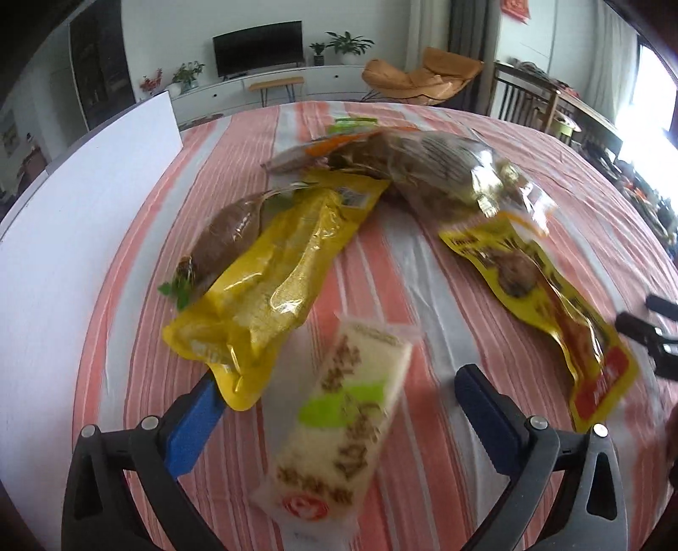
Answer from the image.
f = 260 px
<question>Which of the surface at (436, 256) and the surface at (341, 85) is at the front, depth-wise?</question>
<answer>When the surface at (436, 256) and the surface at (341, 85) are compared by distance to the camera, the closer is the surface at (436, 256).</answer>
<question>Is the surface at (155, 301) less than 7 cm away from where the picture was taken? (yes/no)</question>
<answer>No.</answer>
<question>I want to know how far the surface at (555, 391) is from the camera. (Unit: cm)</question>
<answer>Seen from the camera, the surface at (555, 391) lies at a depth of 9.8 cm.</answer>
